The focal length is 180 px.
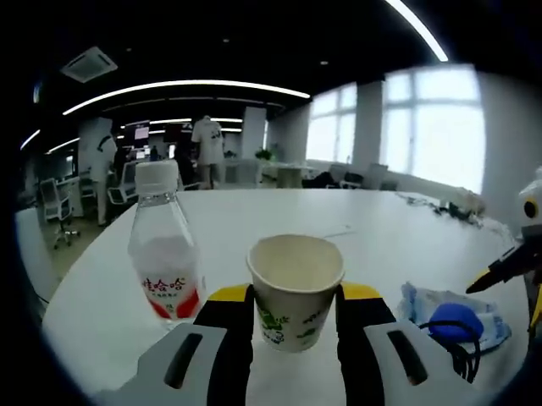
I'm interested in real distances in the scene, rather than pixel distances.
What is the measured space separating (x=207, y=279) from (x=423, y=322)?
0.312 meters

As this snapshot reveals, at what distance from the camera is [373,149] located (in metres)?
2.680

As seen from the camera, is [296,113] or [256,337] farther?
[296,113]

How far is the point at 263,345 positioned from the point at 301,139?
16.462ft

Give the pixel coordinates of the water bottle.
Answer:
[165, 245]

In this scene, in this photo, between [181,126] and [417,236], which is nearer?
[417,236]

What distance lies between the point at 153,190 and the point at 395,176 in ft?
9.309

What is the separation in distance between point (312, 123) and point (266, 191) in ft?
13.101

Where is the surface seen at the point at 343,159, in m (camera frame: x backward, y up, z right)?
(-3.393, 0.982, 1.080)

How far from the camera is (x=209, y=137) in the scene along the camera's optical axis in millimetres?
2156

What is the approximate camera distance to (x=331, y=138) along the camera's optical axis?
364.6 centimetres

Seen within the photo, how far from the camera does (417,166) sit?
2002mm

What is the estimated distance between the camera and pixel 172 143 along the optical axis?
2.388 metres

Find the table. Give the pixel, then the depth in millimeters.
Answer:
(381,241), 420 millimeters

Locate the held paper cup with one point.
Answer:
(295, 288)

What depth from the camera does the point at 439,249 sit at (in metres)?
0.371

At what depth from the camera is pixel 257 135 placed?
534.0 cm

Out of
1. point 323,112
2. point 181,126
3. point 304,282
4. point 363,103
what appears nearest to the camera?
point 304,282

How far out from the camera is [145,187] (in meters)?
0.082

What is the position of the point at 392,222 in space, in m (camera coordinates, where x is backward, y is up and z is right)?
(-0.584, -0.049, 0.379)
